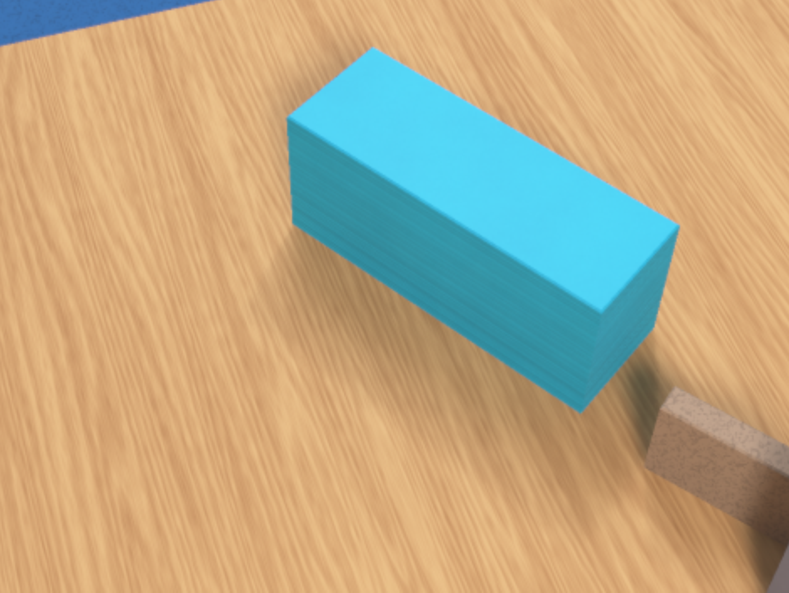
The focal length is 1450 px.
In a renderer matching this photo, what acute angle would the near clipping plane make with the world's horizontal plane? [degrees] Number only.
37
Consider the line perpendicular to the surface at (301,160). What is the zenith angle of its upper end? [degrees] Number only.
90
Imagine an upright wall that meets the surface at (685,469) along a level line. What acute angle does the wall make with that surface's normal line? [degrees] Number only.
90
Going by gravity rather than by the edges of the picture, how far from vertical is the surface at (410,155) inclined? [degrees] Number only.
90
